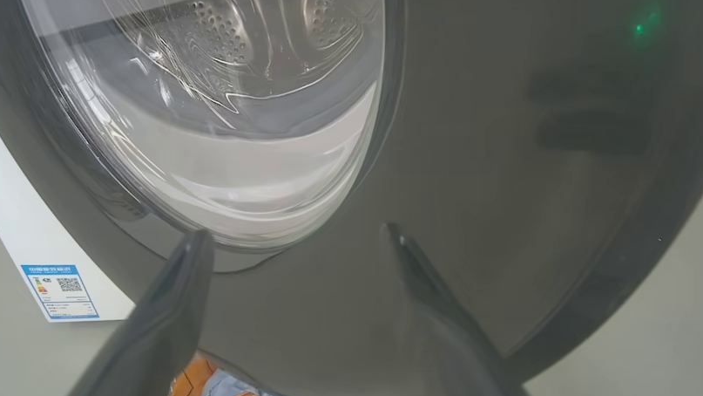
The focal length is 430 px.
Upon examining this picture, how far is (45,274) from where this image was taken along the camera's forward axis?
1.608 ft

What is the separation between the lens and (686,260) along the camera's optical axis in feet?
2.56

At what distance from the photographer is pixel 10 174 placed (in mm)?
397

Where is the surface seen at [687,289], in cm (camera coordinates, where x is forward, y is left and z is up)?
(73.2, -52.6, -14.2)

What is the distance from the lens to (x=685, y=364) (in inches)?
24.48

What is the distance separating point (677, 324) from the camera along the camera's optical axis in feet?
2.21

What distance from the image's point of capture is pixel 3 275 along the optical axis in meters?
0.61

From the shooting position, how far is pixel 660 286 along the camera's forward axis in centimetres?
73.1

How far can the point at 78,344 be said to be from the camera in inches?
21.45

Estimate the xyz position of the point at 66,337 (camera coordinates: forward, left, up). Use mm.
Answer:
(549, 377, -187)

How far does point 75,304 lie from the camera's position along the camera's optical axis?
1.733 feet
